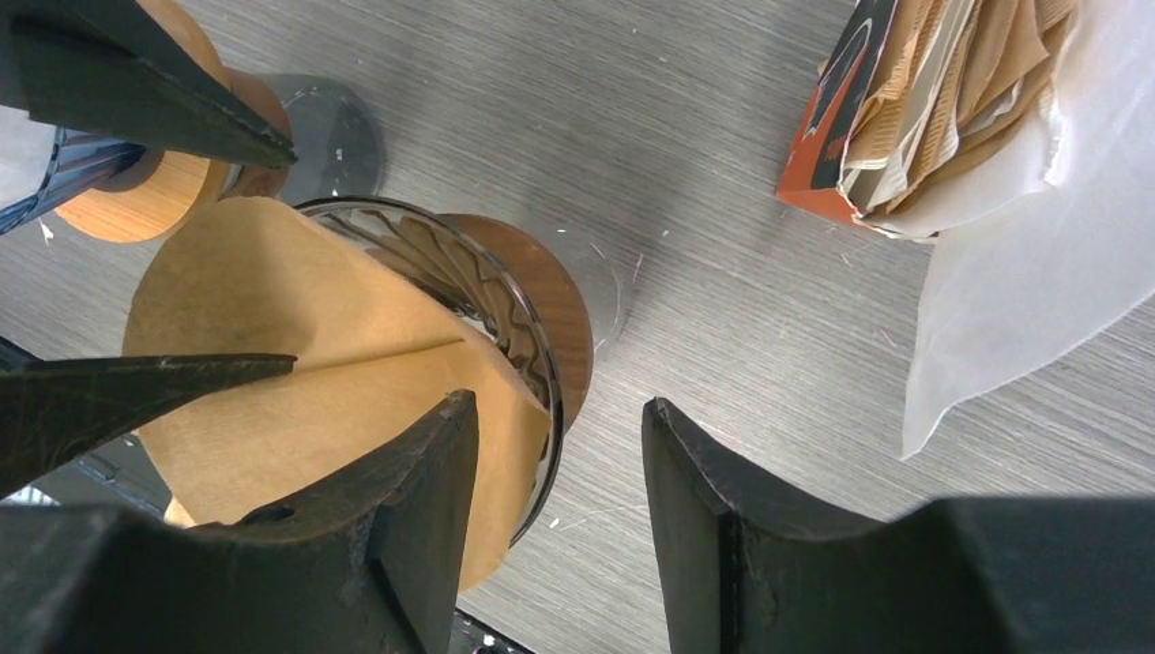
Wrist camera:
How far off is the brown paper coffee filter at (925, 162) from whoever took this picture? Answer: 6.8 in
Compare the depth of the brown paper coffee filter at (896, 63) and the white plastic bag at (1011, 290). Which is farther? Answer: The brown paper coffee filter
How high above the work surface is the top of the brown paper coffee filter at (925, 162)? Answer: 5.5 in
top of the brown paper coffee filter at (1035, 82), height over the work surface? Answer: 6.4 in
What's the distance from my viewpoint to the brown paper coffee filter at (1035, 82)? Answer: 5.8 in
